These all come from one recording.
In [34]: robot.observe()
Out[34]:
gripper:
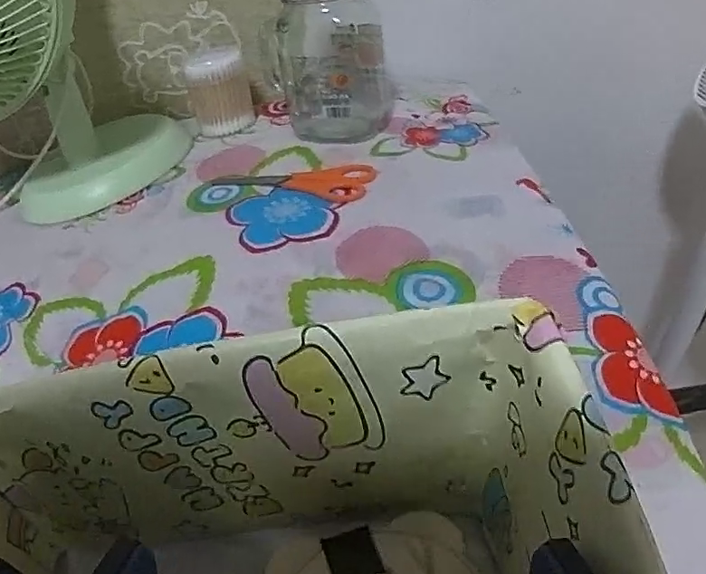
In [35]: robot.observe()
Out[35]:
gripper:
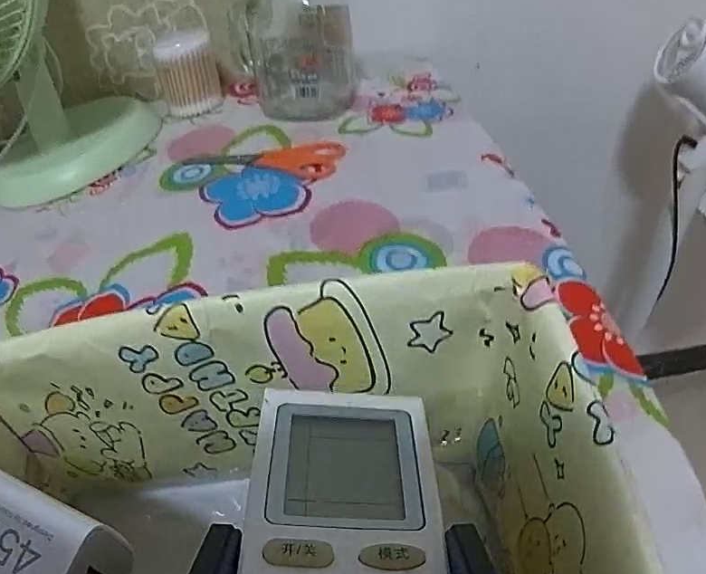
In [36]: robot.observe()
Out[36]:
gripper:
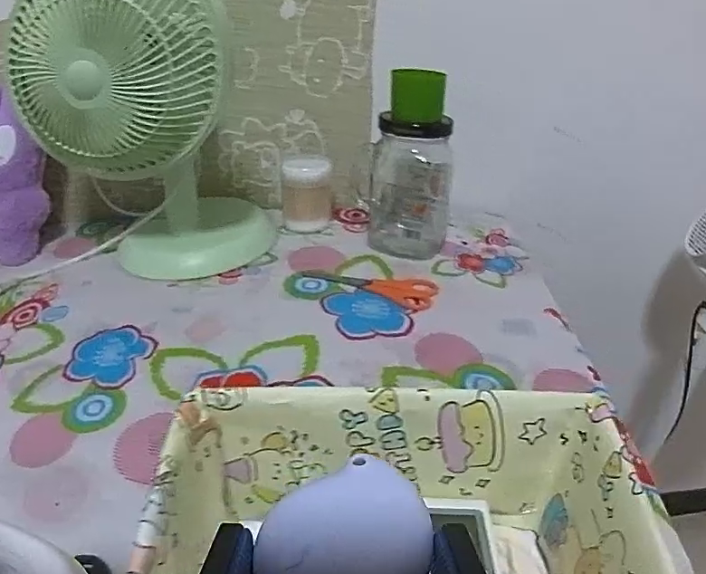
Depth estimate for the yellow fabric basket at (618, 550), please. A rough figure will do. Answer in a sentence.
The camera is 0.19 metres from the yellow fabric basket at (618, 550).
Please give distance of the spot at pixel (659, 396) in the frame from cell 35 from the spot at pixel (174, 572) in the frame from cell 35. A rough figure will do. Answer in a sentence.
My estimate is 1.16 metres.
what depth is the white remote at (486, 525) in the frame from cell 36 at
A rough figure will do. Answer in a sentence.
The depth is 0.24 metres.
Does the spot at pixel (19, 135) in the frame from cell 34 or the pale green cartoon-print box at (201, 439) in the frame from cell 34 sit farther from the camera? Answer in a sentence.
The spot at pixel (19, 135) in the frame from cell 34 is farther.
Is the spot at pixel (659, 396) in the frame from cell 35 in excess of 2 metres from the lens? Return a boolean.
False
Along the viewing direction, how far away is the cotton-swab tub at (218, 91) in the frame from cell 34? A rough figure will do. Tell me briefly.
Close to 0.48 metres.
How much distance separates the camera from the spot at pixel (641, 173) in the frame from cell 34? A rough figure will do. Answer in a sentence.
The depth is 0.65 metres.
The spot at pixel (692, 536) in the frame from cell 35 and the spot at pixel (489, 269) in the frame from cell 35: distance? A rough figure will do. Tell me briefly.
Estimated: 0.14 metres.
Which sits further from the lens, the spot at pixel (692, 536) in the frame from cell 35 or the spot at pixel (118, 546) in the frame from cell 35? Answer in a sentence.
The spot at pixel (692, 536) in the frame from cell 35 is farther.
